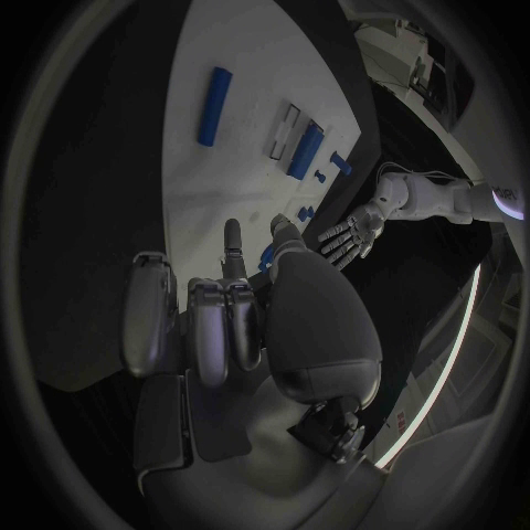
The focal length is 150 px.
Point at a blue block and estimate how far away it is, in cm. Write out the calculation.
Location: (308, 146)
Edges: (293, 176), (317, 127)
Span in pixels = sqrt((317 - 293)^2 + (176 - 127)^2) = 55 px
Real span ≈ 6.0 cm
Distance = focal length * real span / span in pixels = 150 * 6.0 / 55 = 16.4 cm
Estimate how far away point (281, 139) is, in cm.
14.8
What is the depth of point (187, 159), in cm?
10.9
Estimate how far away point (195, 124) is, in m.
0.094
